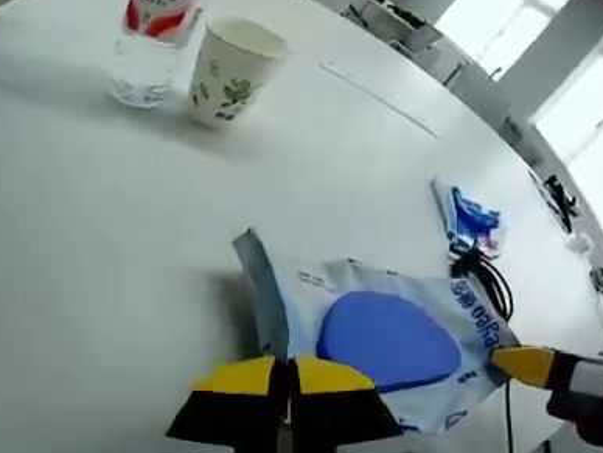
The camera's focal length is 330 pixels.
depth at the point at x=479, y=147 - 813 mm
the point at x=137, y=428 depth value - 121 mm
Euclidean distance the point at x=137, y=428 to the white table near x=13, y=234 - 124 mm
